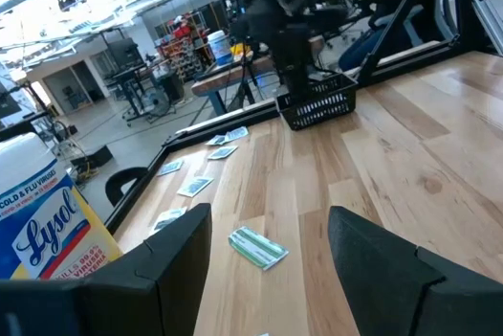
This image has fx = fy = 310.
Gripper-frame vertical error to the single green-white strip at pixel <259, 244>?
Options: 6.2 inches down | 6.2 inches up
6.2 inches down
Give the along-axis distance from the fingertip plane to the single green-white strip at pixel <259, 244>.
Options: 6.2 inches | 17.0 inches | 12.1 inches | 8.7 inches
8.7 inches
